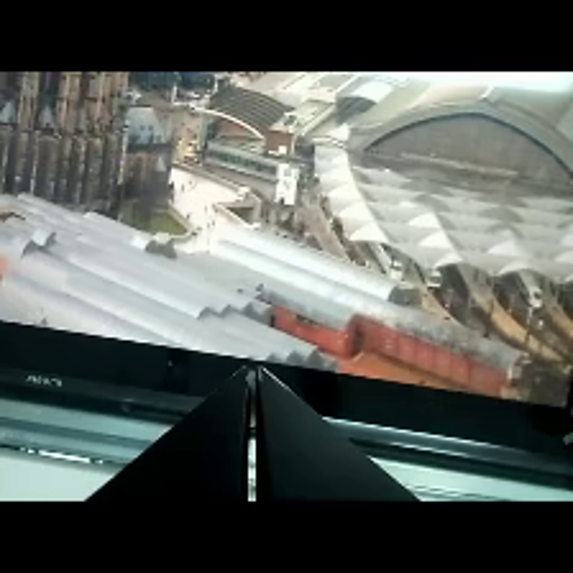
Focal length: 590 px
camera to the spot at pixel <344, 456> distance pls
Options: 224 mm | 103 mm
103 mm

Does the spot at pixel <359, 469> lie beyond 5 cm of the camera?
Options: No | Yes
Yes

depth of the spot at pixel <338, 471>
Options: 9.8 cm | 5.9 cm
9.8 cm

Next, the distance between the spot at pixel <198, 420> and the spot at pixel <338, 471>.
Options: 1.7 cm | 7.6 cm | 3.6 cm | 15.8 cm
3.6 cm

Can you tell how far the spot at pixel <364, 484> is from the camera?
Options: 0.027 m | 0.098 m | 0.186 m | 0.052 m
0.098 m

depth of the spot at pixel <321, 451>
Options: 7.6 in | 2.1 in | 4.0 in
4.0 in

